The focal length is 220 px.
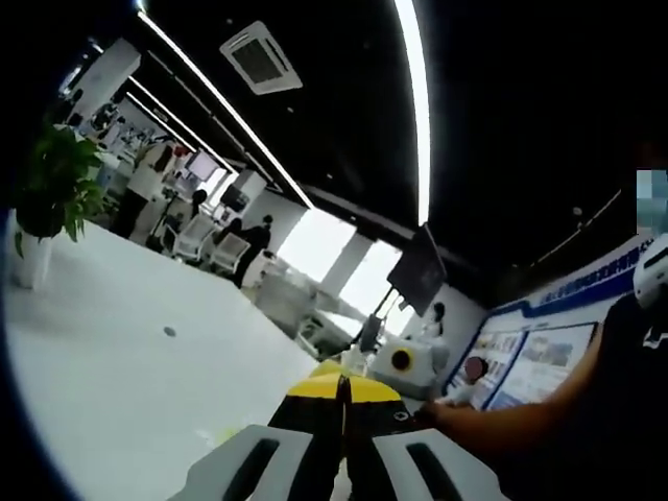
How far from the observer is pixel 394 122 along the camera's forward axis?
2024 millimetres

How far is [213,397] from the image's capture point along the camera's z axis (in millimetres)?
375

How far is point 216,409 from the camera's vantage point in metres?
0.346

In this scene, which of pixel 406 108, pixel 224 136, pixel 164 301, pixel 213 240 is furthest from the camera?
pixel 224 136

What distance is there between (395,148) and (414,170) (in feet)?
1.372

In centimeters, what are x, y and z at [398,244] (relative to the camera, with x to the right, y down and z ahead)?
(123.7, -66.5, 506.7)

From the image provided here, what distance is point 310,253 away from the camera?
553.9 cm

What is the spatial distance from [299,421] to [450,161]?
268.6 cm

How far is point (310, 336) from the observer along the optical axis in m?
2.426

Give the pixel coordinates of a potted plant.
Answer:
[47, 198]

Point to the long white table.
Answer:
[126, 386]

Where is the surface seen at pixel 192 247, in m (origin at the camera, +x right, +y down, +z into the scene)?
(-1.888, -0.313, 2.253)

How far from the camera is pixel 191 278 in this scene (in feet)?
2.857

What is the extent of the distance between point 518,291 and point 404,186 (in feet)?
8.656

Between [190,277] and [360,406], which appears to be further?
[190,277]

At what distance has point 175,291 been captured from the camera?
653 millimetres

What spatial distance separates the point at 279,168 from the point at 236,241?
2.251 meters

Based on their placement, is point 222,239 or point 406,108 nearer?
point 406,108

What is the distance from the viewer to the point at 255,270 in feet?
14.846
